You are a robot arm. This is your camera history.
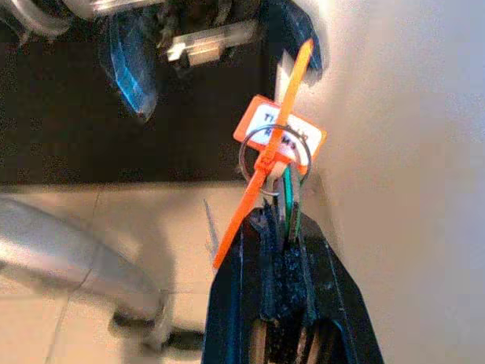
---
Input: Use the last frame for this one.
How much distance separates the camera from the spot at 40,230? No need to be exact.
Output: 0.38 m
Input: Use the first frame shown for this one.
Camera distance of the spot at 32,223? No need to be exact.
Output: 0.38 m
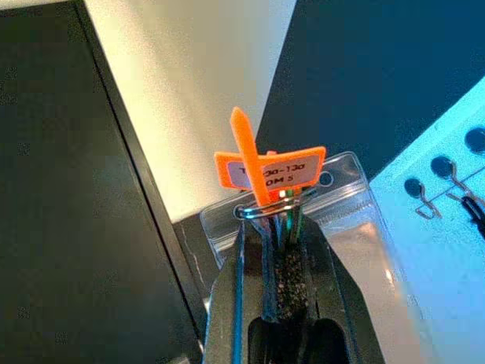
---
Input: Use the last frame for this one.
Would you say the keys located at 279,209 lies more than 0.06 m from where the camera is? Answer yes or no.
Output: yes
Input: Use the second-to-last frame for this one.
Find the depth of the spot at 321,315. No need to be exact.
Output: 0.07 m
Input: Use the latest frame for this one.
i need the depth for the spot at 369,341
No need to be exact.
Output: 0.07 m
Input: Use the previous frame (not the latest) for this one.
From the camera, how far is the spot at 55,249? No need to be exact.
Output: 0.39 m
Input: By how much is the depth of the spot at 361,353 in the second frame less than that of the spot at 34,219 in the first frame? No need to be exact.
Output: 0.31 m
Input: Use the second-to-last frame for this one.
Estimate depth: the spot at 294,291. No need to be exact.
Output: 0.07 m
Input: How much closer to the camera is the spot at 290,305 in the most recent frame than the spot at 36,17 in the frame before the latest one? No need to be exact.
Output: 0.13 m
